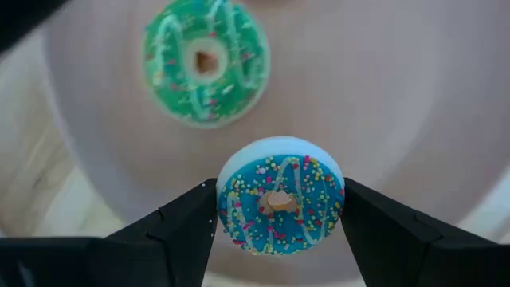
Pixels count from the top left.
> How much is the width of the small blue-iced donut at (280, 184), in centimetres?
Just about 4.4 centimetres.
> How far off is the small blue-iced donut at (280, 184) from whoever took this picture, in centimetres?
8.7 centimetres from the camera.
